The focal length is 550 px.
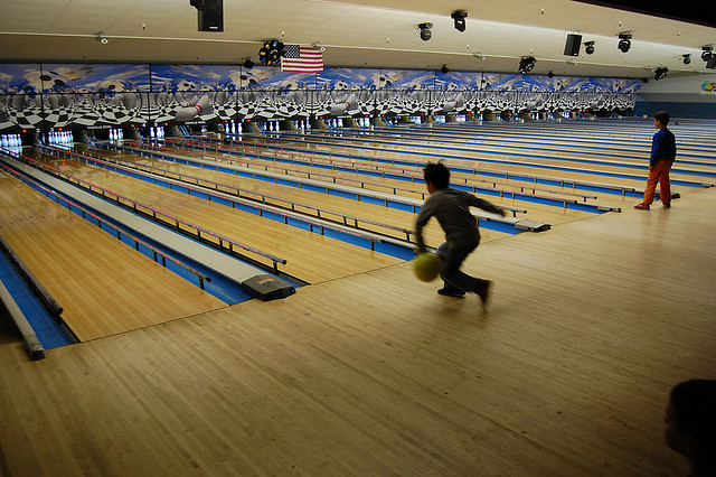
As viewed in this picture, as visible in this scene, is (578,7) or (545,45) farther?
(545,45)

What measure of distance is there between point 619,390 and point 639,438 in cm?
38

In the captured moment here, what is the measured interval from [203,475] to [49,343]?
1.87m

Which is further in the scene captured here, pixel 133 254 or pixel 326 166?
pixel 326 166

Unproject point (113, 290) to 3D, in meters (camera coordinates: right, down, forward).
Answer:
(-1.77, 0.38, 3.96)

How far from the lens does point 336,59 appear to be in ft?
59.7

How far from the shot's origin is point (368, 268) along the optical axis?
4426 millimetres

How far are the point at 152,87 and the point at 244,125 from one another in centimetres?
360

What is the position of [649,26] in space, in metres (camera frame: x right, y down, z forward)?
(6.06, -4.41, 11.37)

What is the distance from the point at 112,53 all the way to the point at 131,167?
15.9ft

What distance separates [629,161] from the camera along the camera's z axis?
438 inches

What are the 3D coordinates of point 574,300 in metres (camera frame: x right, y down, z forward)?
(1.38, 0.39, 3.48)

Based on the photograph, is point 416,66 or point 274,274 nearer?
point 274,274

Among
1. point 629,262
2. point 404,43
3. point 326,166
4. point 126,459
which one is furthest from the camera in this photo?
point 404,43

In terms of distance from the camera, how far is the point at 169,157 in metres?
12.9

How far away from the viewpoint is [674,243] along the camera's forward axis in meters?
4.82

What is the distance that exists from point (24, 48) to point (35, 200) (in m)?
6.41

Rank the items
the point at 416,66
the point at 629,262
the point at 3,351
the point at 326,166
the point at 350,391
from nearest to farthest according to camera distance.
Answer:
the point at 350,391, the point at 3,351, the point at 629,262, the point at 326,166, the point at 416,66

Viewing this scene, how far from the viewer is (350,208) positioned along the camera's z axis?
22.7ft

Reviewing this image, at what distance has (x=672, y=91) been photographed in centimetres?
2894

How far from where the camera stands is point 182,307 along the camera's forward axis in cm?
360

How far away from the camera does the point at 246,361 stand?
2734 millimetres

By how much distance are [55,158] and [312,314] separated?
11.6 metres
